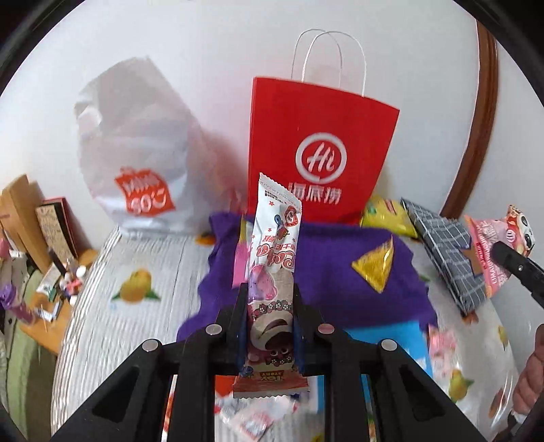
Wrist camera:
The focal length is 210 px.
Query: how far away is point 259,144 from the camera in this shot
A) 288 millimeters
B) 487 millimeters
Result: A) 288 millimeters
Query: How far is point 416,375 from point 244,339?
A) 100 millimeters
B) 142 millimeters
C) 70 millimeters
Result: C) 70 millimeters
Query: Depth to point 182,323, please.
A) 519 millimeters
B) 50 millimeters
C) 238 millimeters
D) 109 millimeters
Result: C) 238 millimeters
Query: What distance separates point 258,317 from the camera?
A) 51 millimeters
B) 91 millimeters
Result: B) 91 millimeters
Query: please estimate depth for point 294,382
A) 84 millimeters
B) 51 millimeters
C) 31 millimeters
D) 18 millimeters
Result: A) 84 millimeters
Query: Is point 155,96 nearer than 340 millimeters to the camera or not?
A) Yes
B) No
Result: A) Yes
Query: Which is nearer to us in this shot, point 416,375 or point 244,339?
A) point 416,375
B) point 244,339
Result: A) point 416,375
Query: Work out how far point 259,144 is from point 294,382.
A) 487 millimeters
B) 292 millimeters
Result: B) 292 millimeters
